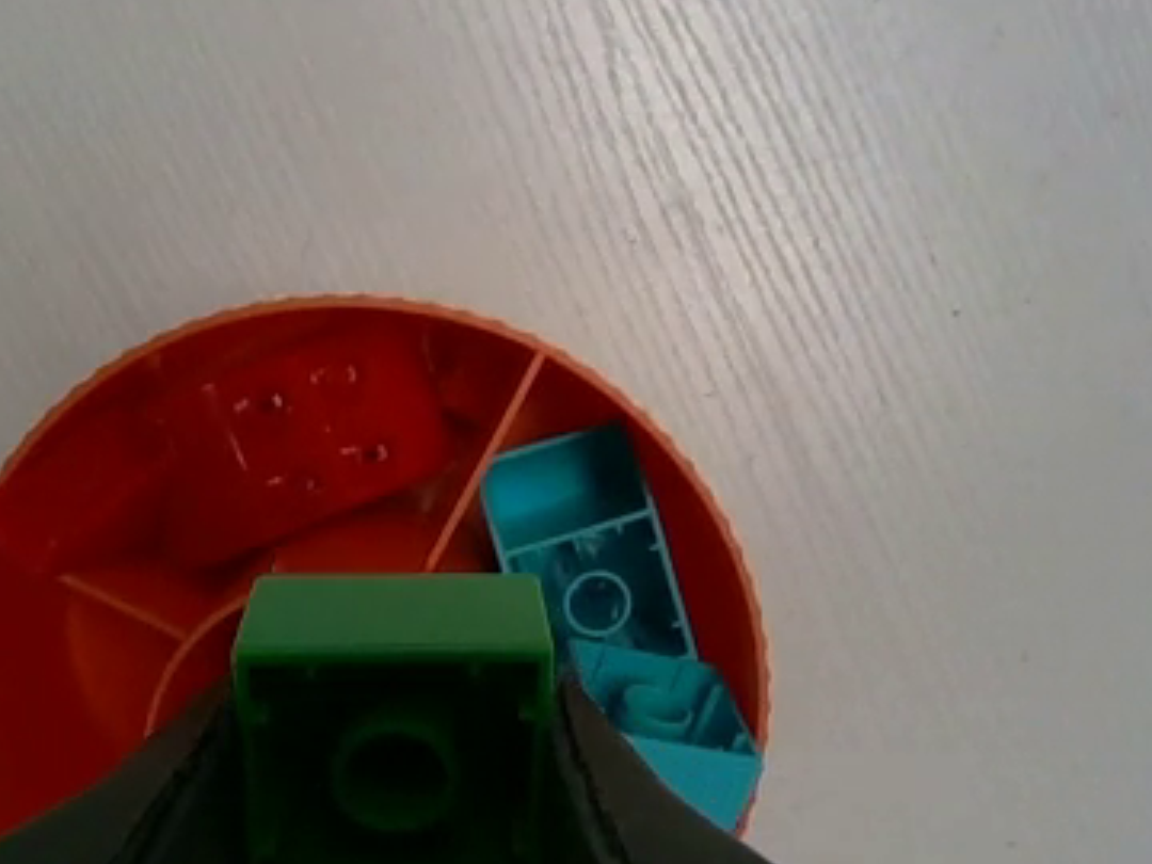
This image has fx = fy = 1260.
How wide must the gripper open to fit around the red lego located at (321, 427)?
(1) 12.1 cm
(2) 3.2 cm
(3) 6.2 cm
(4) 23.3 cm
2
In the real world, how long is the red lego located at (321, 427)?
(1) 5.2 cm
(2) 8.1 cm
1
